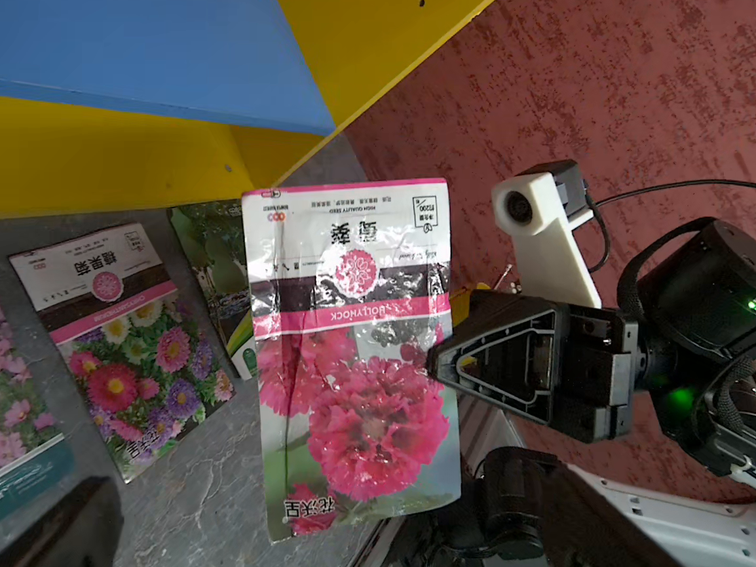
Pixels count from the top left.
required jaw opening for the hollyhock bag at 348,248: 4 in.
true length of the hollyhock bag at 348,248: 6 in.
